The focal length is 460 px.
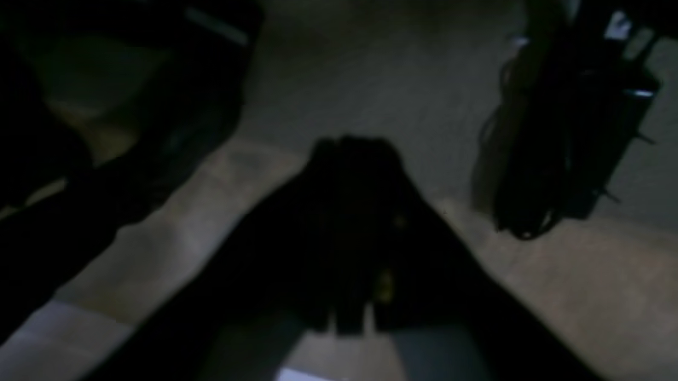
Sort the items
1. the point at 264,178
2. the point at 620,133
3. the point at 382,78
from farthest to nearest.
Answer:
the point at 264,178 > the point at 382,78 > the point at 620,133

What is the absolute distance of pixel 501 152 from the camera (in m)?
0.695

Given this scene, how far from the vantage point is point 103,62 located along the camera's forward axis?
71.6 centimetres

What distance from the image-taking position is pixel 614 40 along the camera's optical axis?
0.508m

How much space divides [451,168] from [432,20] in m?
0.227

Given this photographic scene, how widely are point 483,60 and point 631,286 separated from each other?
48.1 centimetres

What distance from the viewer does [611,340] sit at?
0.844m

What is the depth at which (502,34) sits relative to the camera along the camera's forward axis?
609mm

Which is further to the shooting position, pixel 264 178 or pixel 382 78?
pixel 264 178

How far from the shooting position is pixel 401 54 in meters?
0.652

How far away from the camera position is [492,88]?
650mm

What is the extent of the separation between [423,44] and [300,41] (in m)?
0.174

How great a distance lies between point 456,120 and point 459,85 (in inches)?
2.11

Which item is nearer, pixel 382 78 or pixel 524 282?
pixel 382 78

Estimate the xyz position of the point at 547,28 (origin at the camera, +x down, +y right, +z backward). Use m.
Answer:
(-0.208, 0.267, -0.593)

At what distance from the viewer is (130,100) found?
0.740 m

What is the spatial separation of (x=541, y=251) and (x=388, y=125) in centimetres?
34.2

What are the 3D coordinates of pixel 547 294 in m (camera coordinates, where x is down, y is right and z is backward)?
(0.187, 0.374, -0.822)

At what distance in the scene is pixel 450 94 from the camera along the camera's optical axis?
667 millimetres

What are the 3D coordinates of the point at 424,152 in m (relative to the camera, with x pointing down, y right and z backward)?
(-0.059, 0.134, -0.726)

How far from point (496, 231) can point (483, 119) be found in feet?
0.635

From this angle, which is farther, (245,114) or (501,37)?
(245,114)

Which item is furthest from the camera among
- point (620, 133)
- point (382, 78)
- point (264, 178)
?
point (264, 178)
